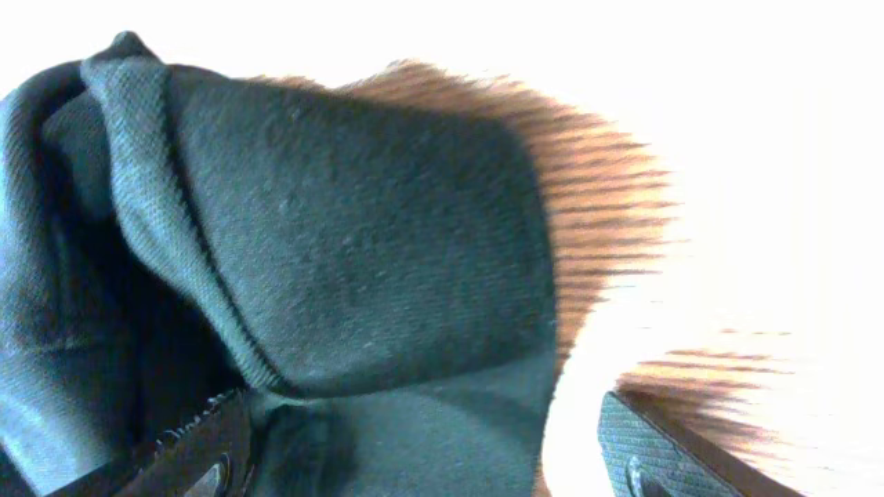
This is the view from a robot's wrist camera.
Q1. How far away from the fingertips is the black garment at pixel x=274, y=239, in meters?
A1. 0.049

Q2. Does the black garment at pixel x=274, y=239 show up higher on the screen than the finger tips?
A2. yes

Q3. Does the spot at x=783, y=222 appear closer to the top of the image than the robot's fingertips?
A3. yes

